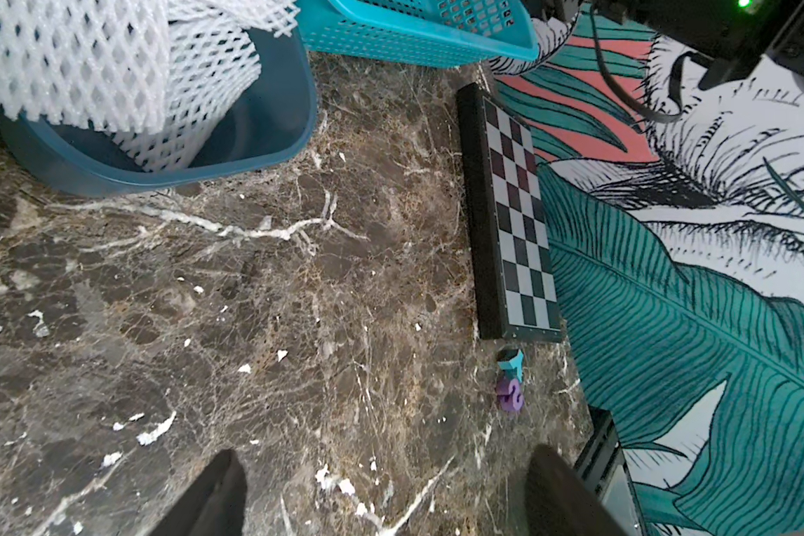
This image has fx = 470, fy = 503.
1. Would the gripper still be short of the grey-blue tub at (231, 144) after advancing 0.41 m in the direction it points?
nope
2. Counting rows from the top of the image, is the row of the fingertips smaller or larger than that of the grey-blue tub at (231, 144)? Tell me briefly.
The row number is larger for the fingertips.
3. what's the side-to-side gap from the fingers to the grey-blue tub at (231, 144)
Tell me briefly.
Estimate: 0.100 m to the left.
